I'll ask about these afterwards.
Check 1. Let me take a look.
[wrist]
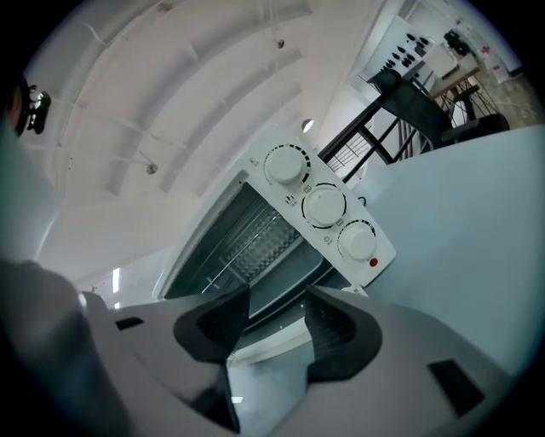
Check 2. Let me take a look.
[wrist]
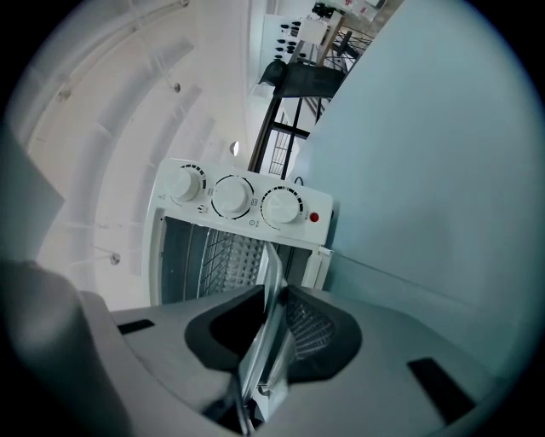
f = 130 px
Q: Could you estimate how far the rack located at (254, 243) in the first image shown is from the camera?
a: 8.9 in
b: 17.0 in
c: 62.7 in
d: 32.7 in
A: b: 17.0 in
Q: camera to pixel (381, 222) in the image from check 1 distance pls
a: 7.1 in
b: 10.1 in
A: b: 10.1 in
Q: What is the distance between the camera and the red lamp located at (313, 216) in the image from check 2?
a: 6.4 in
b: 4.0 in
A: a: 6.4 in
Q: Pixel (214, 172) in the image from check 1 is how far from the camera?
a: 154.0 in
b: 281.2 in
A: a: 154.0 in
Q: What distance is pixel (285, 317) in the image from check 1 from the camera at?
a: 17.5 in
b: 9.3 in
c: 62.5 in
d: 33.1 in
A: b: 9.3 in
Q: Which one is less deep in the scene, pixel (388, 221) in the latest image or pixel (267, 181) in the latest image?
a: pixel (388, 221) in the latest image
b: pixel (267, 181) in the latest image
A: a: pixel (388, 221) in the latest image
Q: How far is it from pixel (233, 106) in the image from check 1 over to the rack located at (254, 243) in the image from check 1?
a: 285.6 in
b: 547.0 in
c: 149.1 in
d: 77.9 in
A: c: 149.1 in
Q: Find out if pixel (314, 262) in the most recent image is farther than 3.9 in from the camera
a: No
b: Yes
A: b: Yes
